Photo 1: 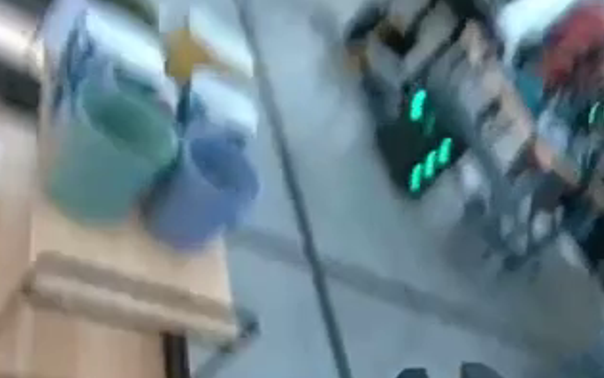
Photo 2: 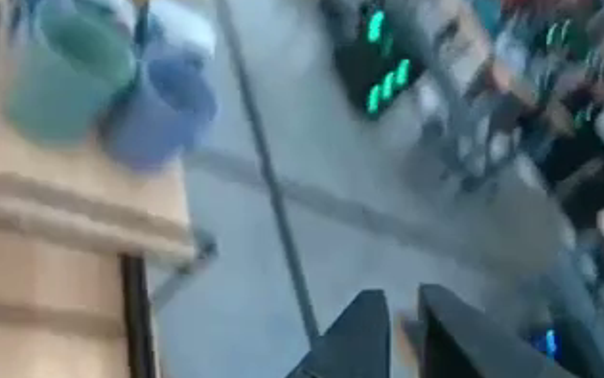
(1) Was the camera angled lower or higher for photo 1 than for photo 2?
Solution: higher
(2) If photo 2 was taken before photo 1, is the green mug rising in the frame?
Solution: no
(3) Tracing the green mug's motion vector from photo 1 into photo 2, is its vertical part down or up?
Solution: up
